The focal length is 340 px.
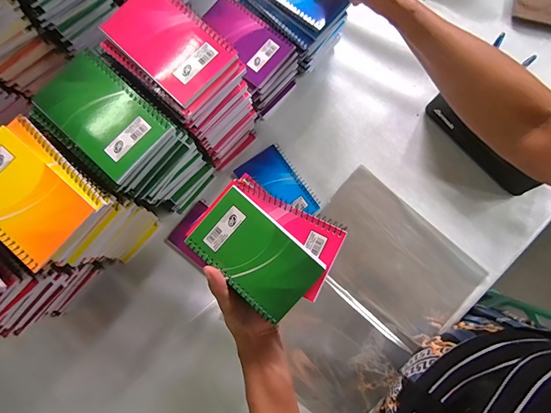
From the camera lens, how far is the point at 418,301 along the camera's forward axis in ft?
1.696

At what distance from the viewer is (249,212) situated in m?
0.351

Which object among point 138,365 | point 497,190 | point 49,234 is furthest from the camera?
point 497,190

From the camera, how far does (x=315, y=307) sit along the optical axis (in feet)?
1.663

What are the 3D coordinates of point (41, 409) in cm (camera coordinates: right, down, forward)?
(-35.6, 30.8, 50.6)

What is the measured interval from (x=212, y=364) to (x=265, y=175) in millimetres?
298

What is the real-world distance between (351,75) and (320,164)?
0.172m

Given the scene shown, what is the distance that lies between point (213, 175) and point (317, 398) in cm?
37.0

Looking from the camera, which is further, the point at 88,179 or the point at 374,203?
the point at 374,203

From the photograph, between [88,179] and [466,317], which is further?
[466,317]

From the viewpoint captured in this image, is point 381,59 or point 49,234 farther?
point 381,59

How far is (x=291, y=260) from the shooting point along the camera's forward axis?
343 millimetres

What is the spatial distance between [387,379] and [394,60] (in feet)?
1.699

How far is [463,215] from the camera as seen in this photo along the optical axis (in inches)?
21.22

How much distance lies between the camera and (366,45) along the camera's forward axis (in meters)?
0.590

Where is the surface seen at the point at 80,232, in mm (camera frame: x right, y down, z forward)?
(-211, 29, 360)

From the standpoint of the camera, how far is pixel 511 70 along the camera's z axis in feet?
1.086

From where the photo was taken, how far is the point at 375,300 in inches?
20.17

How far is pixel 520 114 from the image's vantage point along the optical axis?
31.6 centimetres

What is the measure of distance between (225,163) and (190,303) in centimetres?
22.9

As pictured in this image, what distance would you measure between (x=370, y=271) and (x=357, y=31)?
41.0 cm

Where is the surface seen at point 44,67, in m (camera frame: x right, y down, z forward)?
(-0.341, -0.205, 0.489)

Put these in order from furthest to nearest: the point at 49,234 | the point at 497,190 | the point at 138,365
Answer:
the point at 497,190, the point at 138,365, the point at 49,234
